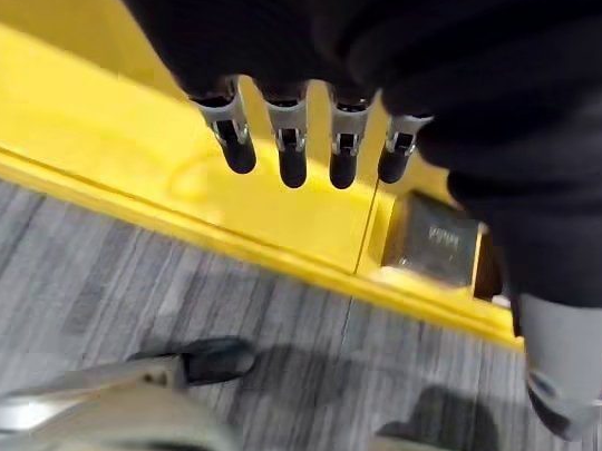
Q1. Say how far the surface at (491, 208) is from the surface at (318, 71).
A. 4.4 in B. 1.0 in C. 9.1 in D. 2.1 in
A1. D

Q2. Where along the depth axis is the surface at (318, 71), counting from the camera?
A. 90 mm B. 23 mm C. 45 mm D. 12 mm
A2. A

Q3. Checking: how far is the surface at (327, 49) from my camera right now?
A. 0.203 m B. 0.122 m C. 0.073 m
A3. C

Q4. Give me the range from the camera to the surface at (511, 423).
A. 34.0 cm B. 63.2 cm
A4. B

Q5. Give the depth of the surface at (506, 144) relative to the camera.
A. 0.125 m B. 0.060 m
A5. B

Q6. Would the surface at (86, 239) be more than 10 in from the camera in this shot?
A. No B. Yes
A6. B

